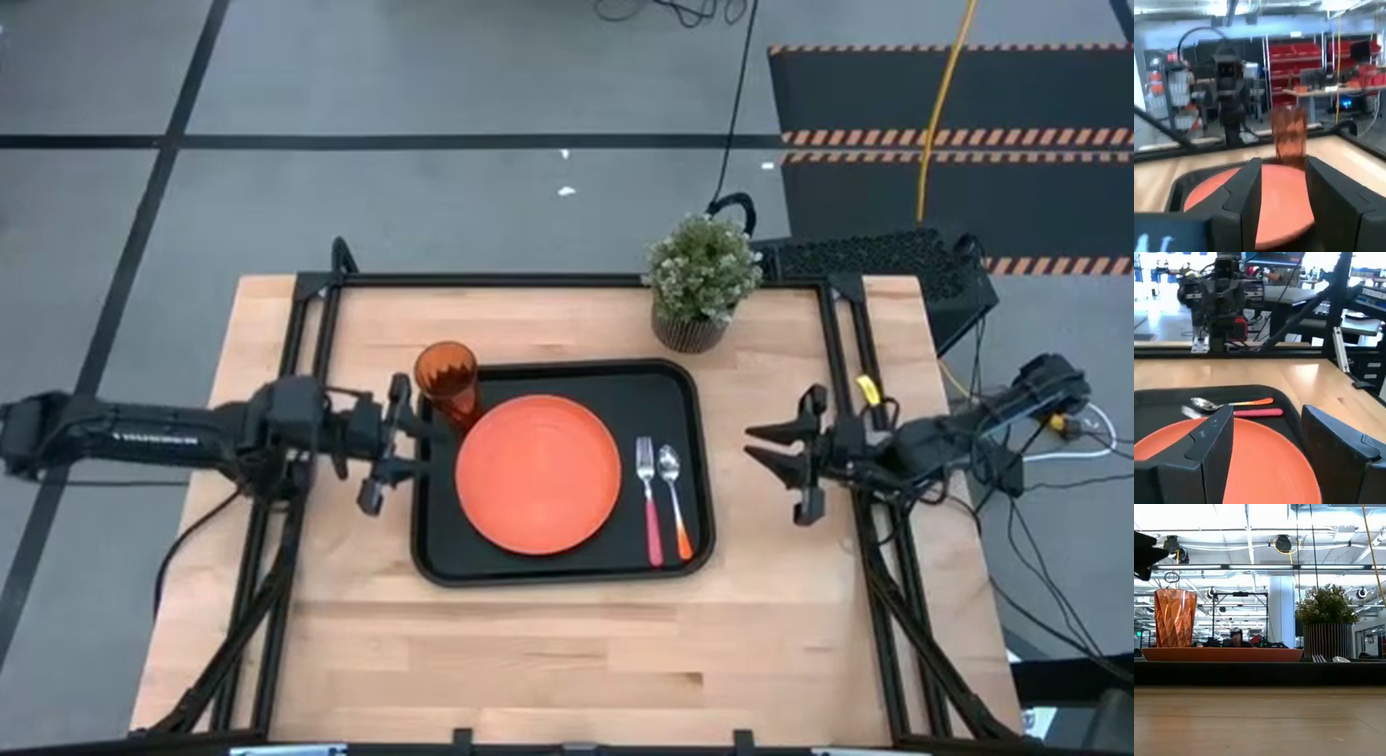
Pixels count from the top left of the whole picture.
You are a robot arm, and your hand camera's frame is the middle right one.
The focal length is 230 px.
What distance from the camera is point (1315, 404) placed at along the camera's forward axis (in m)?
0.505

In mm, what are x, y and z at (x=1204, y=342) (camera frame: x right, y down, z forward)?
(-191, -120, 762)

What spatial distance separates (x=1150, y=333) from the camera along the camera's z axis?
3.574m

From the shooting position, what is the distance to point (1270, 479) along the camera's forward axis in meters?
0.296

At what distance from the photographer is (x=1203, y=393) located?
1.608 ft

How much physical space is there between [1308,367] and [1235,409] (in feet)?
1.068

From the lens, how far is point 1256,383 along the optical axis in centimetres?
57.8

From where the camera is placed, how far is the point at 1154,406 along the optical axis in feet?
1.470

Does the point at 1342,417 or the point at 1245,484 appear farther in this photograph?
the point at 1342,417

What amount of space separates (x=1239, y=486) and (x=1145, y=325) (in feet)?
14.512

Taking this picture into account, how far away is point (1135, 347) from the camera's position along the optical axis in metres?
0.702

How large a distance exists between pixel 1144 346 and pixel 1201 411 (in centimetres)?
42.0

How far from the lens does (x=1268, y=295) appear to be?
1.019 m

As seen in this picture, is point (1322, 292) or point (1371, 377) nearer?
point (1322, 292)

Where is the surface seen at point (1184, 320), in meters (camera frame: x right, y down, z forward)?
(-1.523, -1.152, 4.483)

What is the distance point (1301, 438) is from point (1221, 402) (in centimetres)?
18.5

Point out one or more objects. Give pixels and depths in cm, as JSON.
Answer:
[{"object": "plate", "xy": [1259, 462], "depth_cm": 32.6}]

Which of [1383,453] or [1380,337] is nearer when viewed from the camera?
[1383,453]
